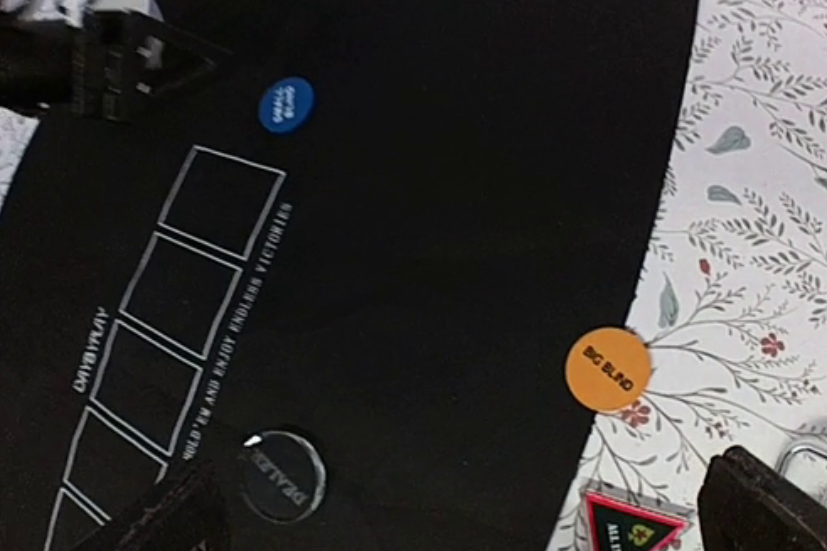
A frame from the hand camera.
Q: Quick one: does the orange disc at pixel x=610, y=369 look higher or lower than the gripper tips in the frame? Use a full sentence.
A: The orange disc at pixel x=610, y=369 is higher in the frame.
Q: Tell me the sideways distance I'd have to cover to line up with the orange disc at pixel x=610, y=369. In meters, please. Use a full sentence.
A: The lateral move that lines the hand up with the orange disc at pixel x=610, y=369 is 0.086 m right.
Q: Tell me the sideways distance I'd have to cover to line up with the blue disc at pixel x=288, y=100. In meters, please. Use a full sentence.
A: The lateral move that lines the hand up with the blue disc at pixel x=288, y=100 is 0.131 m left.
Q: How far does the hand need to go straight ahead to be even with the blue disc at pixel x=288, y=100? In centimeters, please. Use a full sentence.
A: In the pointing direction, the distance still to close between the jaws and the blue disc at pixel x=288, y=100 is 35.9 cm.
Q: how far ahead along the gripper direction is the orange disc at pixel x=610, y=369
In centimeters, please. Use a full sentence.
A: The fingertips would draw level with the orange disc at pixel x=610, y=369 after a forward move of 17.4 cm.
